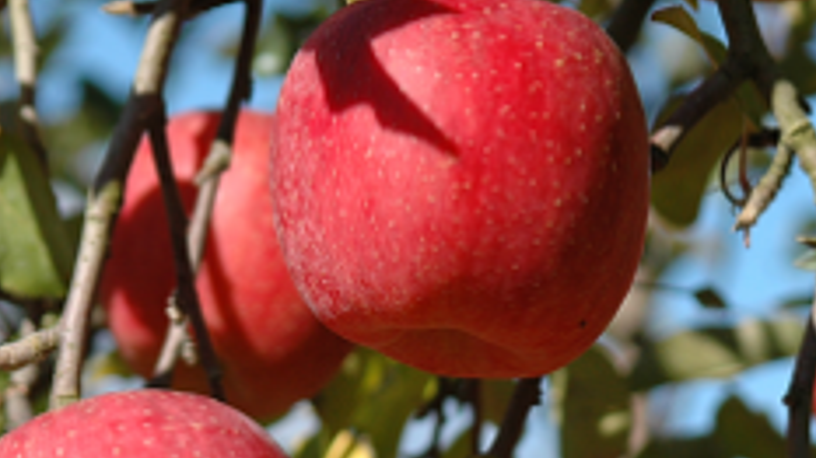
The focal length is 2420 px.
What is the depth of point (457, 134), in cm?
51.4
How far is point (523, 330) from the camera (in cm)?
52.9
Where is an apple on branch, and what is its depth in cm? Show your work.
Pixel: (464, 180)
Edges: (365, 1), (562, 365)
Size in the image = sqrt((562 - 365)^2 + (365 - 1)^2) = 414 px
Physical size ≈ 8.9 cm
Depth = focal length * physical size / size in the image = 2420 * 8.9 / 414 = 52.0 cm
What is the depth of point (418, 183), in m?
0.51
